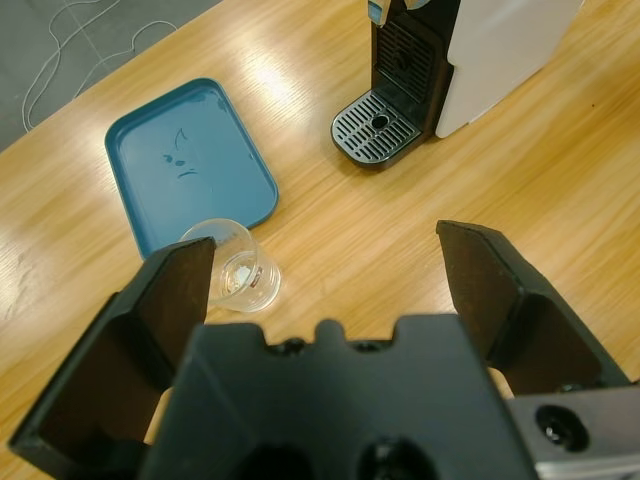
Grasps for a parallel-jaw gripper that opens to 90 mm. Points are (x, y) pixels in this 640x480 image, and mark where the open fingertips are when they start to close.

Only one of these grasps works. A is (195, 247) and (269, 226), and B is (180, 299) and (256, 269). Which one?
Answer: A

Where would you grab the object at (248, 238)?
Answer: [[245, 261], [279, 253]]

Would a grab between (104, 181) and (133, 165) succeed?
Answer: Yes

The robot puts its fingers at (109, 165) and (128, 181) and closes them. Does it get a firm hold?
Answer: No

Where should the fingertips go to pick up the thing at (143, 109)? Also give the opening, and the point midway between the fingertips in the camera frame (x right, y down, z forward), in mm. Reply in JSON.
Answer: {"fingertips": [[227, 126], [250, 115]], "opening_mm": 32, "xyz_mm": [-112, -176, 379]}

